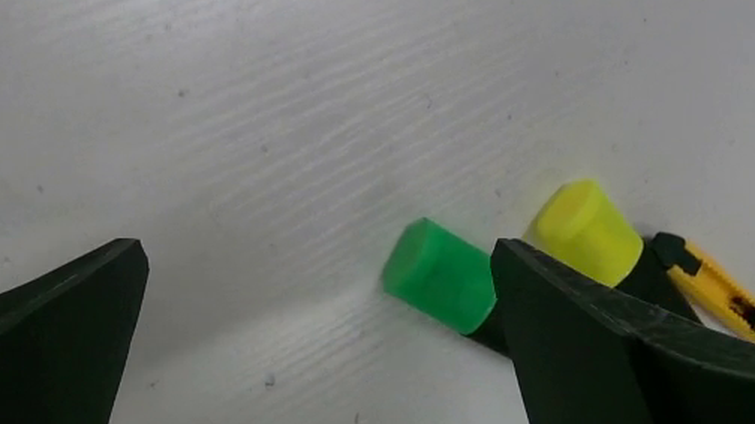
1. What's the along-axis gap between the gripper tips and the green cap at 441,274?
9 millimetres.
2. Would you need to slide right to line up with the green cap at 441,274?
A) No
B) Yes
B) Yes
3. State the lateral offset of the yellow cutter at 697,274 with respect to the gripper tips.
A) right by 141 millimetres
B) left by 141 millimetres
A) right by 141 millimetres
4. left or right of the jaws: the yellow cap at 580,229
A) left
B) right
B) right
